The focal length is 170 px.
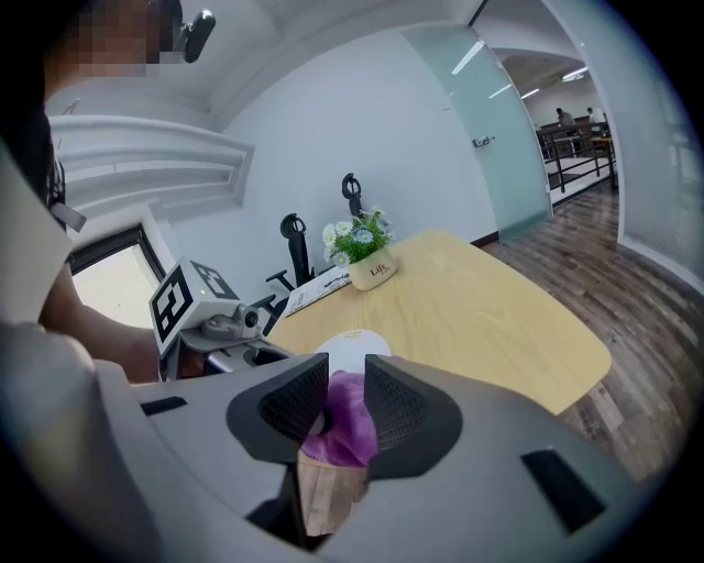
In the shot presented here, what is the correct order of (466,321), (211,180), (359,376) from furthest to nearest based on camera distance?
(211,180)
(466,321)
(359,376)

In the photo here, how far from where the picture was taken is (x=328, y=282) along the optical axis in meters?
0.58

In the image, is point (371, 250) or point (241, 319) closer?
point (241, 319)

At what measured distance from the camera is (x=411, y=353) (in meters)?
0.21

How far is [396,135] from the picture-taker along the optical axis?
116.9 centimetres

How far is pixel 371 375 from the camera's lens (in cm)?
9.5

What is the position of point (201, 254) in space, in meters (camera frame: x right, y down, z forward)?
(-1.207, -0.182, 1.093)

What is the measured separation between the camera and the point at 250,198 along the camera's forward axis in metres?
1.59

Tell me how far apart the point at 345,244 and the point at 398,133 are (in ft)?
4.92

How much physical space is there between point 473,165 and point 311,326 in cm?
184.4

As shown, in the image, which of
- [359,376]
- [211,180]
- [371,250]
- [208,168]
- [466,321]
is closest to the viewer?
[359,376]

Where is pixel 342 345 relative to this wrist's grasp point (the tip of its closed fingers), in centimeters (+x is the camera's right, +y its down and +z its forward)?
(-0.5, 6.7, 16.8)

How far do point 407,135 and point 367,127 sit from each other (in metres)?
0.36

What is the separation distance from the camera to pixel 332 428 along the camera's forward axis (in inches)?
3.69

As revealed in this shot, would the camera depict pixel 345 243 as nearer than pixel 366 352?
No

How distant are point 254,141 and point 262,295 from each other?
64.29 inches

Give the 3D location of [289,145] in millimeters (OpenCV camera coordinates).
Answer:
(-574, -1268, 1311)

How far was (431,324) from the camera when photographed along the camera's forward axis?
23.0 centimetres

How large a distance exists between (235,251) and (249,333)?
1.65m

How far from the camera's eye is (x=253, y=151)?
1364mm

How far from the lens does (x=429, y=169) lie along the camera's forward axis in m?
1.25

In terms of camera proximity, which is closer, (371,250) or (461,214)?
(371,250)

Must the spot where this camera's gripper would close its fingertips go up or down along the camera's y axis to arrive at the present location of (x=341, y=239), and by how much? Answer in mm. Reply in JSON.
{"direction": "up", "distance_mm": 132}

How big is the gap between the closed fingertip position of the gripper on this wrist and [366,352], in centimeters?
14.8

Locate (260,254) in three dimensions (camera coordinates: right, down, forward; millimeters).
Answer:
(-989, -247, 1708)

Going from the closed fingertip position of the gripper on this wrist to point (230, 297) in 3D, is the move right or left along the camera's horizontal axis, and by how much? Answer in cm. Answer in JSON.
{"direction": "left", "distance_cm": 11.7}

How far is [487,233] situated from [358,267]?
5.761ft
